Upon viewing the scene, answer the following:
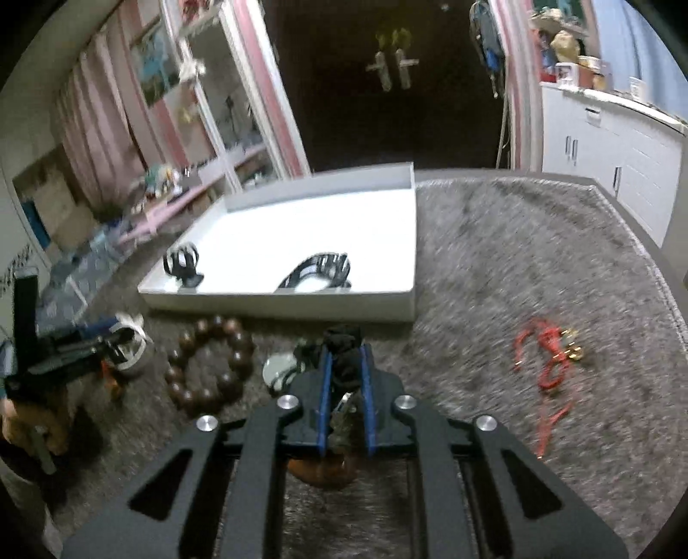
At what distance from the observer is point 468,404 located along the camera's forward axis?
0.436 ft

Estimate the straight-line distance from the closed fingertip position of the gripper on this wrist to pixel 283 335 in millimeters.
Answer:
95

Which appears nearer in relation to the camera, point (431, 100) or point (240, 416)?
point (240, 416)

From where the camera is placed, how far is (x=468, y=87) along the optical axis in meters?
1.168

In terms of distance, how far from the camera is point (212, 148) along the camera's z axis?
1478 millimetres

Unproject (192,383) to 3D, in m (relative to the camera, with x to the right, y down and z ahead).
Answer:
(-0.131, 0.087, 0.188)

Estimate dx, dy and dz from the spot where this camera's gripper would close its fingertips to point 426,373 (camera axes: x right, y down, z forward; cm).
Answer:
(5.1, 2.1, 2.7)

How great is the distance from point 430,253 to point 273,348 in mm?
163

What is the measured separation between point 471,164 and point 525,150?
0.419 m

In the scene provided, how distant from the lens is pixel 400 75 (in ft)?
4.053

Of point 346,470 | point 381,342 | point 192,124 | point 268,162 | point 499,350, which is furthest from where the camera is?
point 268,162

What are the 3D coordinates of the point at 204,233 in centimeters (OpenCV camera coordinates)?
(-23.1, -8.0, 38.7)

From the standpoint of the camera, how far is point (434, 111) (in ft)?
4.424

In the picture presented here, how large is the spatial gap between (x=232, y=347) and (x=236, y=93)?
6.040 feet

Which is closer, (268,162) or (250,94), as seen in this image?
(250,94)

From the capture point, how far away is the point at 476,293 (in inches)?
7.54

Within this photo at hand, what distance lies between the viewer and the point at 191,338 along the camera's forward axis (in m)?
0.213

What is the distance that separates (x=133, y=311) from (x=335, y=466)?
14.35 inches

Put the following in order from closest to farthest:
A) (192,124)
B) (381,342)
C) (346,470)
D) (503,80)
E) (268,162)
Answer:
1. (346,470)
2. (381,342)
3. (503,80)
4. (192,124)
5. (268,162)

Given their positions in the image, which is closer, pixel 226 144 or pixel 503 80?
pixel 503 80

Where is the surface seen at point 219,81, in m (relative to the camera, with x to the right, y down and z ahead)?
(-0.837, -1.336, 1.237)

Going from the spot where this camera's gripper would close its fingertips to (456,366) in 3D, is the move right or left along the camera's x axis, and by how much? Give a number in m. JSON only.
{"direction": "right", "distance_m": 0.070}

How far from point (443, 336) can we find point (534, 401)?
0.080 metres

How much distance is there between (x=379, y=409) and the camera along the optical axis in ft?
0.240

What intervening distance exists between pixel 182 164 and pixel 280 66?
1.022 m

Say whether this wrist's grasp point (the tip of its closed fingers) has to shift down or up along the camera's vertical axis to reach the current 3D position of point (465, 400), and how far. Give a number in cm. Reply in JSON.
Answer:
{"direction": "down", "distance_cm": 3.4}

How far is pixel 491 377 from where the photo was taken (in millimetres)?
140
